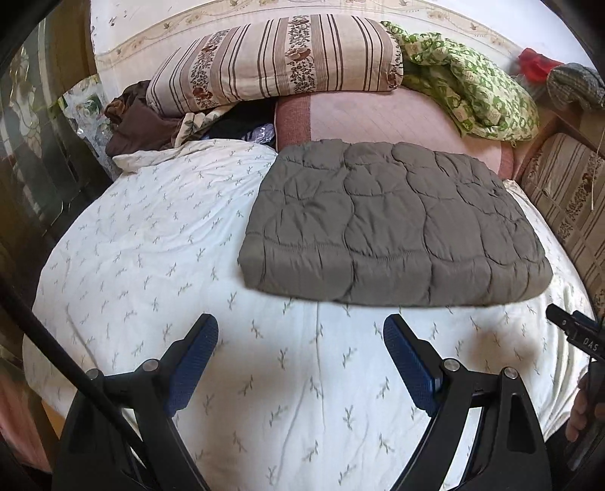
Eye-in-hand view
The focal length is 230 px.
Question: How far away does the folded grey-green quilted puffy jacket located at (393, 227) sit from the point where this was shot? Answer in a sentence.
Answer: From where the picture was taken, the folded grey-green quilted puffy jacket located at (393, 227) is about 25.5 centimeters away.

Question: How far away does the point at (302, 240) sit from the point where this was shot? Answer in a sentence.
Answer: From where the picture was taken, the point at (302, 240) is about 26.1 centimeters away.

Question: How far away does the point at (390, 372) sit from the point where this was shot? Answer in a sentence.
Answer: From where the picture was taken, the point at (390, 372) is about 23.3 centimeters away.

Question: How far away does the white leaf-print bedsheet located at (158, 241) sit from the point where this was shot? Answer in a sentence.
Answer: From where the picture was taken, the white leaf-print bedsheet located at (158, 241) is about 37.6 centimeters away.

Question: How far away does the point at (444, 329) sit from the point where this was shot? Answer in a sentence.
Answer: From where the picture was taken, the point at (444, 329) is about 26.4 centimeters away.

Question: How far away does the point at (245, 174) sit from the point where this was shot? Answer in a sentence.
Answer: From where the picture was taken, the point at (245, 174) is about 52.2 centimeters away.

